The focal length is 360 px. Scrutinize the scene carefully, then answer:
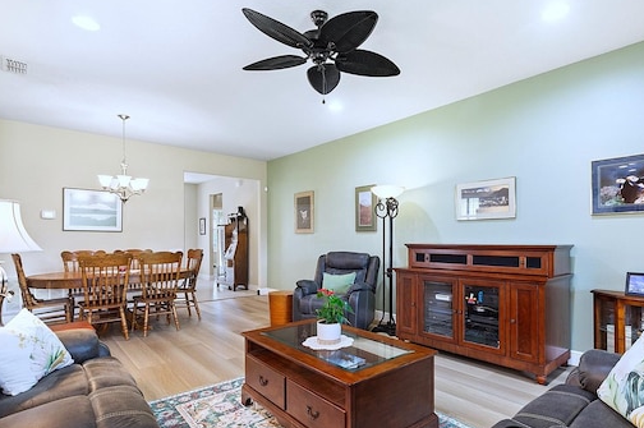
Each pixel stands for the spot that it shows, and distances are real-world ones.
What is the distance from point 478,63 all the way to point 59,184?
570cm

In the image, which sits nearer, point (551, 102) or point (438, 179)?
point (551, 102)

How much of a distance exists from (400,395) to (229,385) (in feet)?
5.12

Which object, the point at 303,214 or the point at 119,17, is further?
the point at 303,214

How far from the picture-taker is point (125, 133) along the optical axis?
18.7 ft

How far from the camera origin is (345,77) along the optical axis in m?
3.49

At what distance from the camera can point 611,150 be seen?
9.24 ft

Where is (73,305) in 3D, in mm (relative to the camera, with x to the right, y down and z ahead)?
(-2792, 1059, 4302)

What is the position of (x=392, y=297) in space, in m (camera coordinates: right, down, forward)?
(0.97, 1.12, 4.68)

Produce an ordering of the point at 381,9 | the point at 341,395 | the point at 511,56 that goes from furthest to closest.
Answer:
the point at 511,56 > the point at 381,9 > the point at 341,395

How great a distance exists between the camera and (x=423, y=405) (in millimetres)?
1935

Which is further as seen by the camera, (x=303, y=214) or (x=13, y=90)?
(x=303, y=214)

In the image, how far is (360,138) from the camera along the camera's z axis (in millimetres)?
5336

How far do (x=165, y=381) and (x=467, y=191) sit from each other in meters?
3.42

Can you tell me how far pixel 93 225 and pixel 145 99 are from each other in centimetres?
257

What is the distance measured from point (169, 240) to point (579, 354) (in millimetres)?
5979

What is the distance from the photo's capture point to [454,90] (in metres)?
3.72

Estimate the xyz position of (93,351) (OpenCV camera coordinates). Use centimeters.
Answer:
(-139, 86, 230)

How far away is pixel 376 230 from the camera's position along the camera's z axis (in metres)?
4.97

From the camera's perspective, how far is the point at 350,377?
5.57ft

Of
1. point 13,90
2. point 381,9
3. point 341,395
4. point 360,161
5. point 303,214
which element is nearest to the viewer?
point 341,395

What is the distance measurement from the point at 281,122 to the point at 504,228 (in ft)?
10.2

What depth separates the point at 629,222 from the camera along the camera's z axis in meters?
2.70
